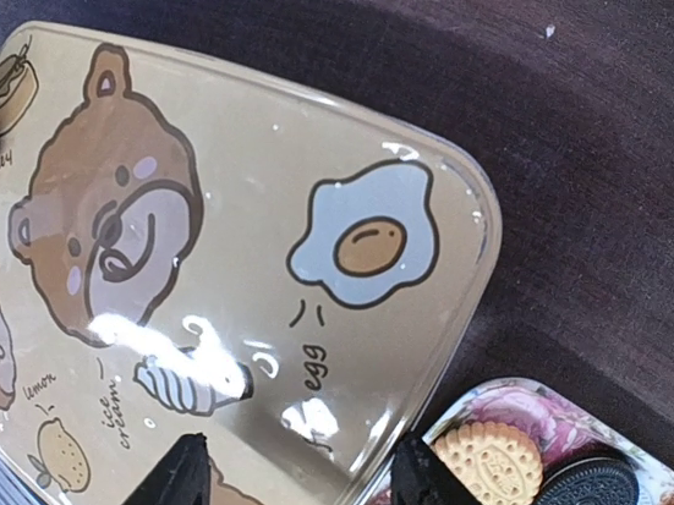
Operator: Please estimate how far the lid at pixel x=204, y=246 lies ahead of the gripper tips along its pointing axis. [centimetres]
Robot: 2.5 centimetres along the approach axis.
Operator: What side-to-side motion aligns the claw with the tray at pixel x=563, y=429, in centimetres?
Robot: 9.9 centimetres right.
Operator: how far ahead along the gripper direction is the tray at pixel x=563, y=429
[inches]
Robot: Around 0.7 inches to go.
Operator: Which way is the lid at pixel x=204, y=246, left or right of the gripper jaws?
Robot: From what I can see, left.
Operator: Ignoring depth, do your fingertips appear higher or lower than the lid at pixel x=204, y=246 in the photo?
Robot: The fingertips are lower in the photo.
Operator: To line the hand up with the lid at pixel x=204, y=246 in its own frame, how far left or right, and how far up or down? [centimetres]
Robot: To line the gripper up with the lid at pixel x=204, y=246 in its own frame, it should move 2.2 centimetres left and 4.5 centimetres up.
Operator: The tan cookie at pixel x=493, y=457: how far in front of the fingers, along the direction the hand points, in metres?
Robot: 0.014 metres forward.
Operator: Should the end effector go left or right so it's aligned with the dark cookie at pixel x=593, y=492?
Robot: Right, no doubt.
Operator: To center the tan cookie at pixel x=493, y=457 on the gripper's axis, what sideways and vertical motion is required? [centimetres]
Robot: The gripper should go 6.9 centimetres right and 3.2 centimetres down.
